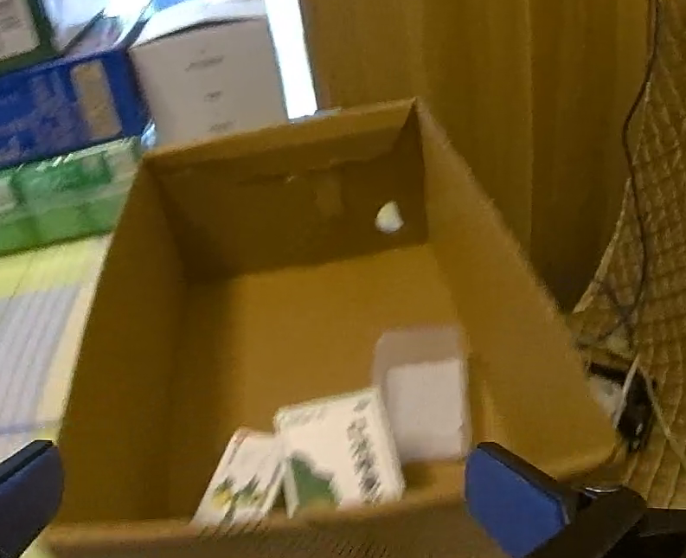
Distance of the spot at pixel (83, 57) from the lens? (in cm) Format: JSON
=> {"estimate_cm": 52.1}
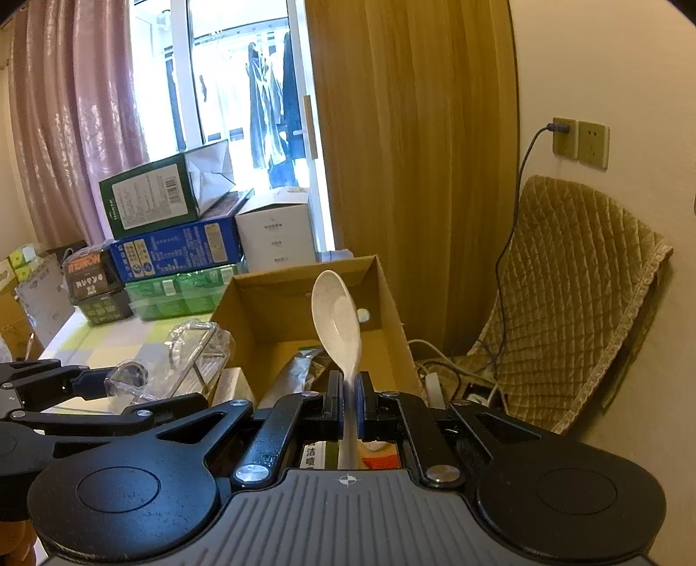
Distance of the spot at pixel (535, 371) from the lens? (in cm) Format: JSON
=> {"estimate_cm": 64.6}
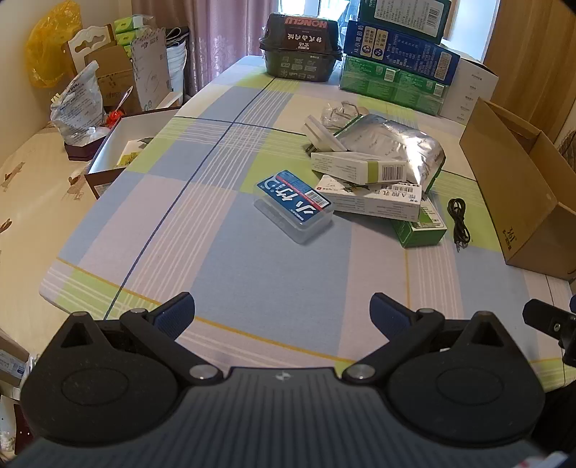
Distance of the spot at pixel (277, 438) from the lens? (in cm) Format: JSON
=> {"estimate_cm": 4.0}
